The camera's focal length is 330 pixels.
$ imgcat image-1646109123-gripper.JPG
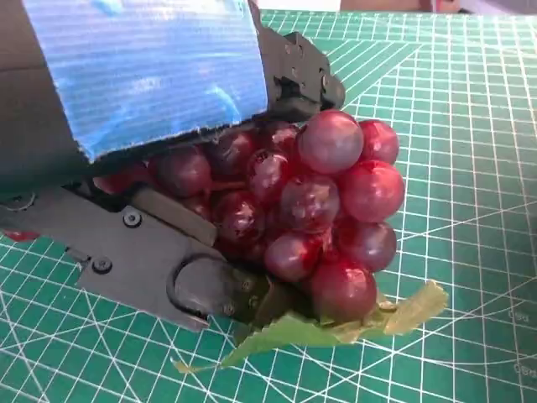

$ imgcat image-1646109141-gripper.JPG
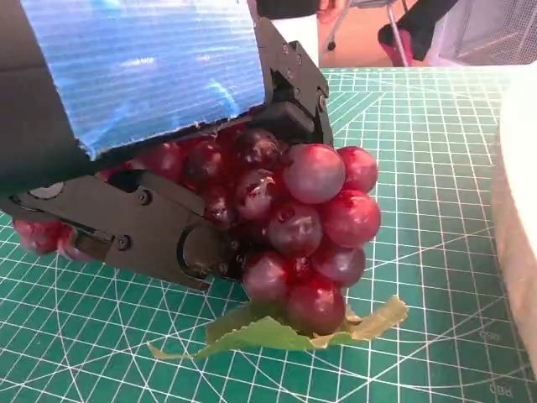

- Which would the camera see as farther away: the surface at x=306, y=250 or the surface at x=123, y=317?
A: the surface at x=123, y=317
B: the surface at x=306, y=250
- A
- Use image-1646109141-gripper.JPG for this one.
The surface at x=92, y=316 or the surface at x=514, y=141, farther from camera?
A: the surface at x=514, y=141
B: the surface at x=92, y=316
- B
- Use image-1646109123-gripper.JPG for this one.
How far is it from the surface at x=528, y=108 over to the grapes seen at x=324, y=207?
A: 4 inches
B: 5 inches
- B
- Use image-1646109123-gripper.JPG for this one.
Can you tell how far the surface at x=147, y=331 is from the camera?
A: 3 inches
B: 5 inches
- B
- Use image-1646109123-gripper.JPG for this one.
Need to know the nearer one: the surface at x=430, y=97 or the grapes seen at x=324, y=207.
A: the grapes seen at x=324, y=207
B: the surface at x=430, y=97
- A
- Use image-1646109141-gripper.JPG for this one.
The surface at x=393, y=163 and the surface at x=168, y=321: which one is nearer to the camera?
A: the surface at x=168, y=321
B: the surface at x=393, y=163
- A
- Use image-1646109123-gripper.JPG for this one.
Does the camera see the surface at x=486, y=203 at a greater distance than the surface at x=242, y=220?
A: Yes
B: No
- A
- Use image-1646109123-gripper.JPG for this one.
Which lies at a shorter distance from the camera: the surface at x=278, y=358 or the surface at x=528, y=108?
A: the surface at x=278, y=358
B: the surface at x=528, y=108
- A
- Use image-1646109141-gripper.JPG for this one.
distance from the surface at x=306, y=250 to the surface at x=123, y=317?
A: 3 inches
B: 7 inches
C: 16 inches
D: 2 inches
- A
